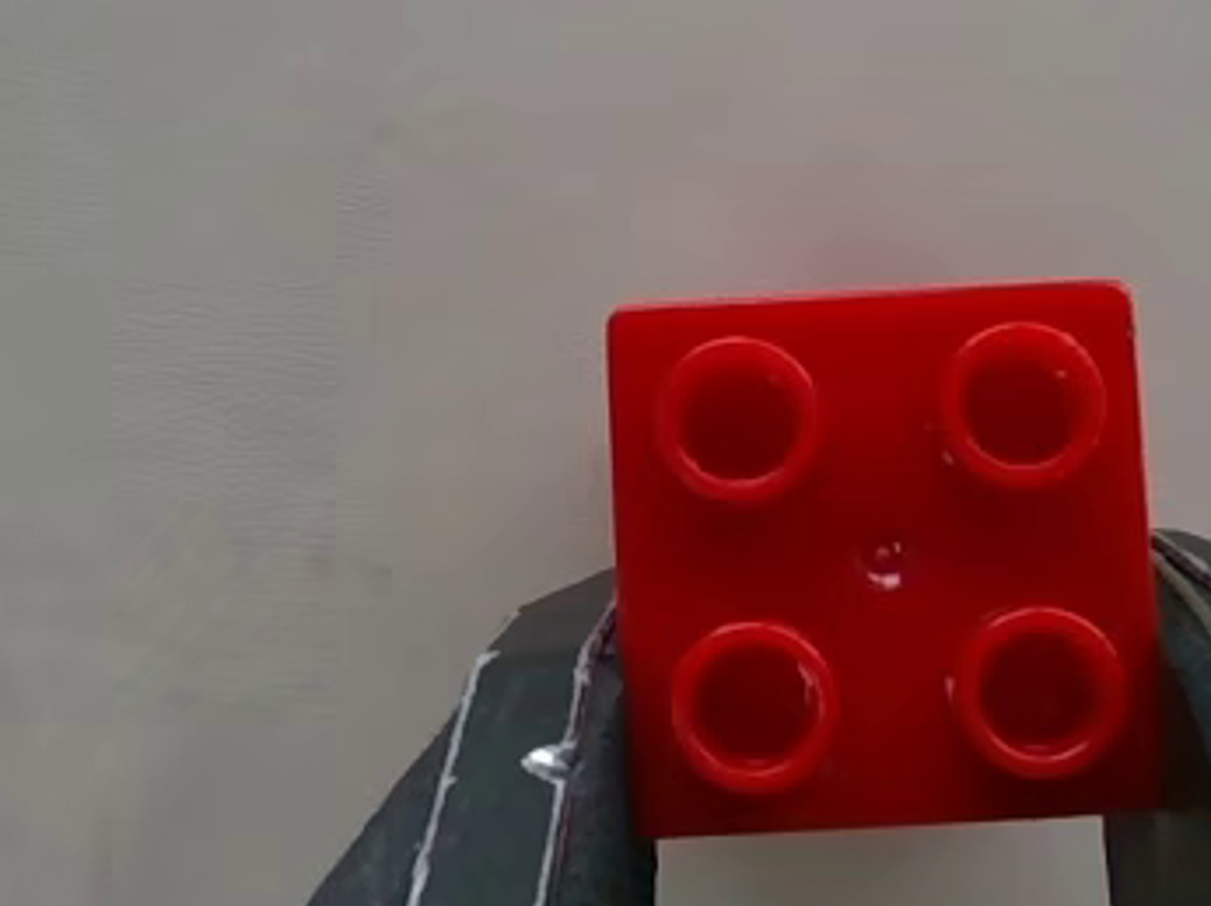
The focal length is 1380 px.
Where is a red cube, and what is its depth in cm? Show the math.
Location: (880, 512)
Opposite edges: (616, 574), (1147, 543)
Apparent size = √((1147 - 616)² + (574 - 543)²) = 532 px
Actual size ≈ 3.2 cm
Distance = focal length × actual size / apparent size = 1380 × 3.2 / 532 = 8.3 cm
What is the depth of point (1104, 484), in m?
0.08
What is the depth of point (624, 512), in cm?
8.4
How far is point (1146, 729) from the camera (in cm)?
8.1
